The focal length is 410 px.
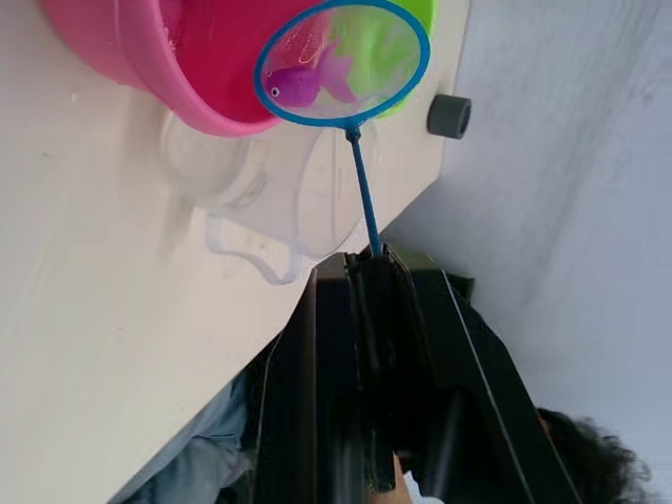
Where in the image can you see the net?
(341, 63)

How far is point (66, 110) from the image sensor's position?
0.649ft

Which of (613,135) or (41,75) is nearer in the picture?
(41,75)

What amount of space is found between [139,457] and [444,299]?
1.170 feet

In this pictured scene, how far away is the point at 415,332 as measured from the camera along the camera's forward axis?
0.206 ft

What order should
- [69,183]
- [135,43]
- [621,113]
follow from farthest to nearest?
[621,113] → [69,183] → [135,43]

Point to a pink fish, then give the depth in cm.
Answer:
[299,85], 18.0 cm

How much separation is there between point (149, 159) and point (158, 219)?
4.1cm

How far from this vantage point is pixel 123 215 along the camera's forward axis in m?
0.244

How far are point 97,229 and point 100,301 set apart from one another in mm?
48

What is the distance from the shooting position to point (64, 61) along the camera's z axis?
0.620 feet

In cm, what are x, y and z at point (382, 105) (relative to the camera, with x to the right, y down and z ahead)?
(2.0, -6.3, 18.0)

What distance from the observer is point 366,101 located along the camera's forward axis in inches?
7.06

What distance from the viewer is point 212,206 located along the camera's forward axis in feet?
0.921

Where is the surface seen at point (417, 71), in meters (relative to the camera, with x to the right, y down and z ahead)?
(0.035, -0.075, 0.175)

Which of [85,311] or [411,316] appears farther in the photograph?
[85,311]

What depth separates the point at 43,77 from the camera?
0.605 ft

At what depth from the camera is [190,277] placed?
31.2cm

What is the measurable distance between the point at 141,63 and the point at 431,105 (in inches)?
21.91
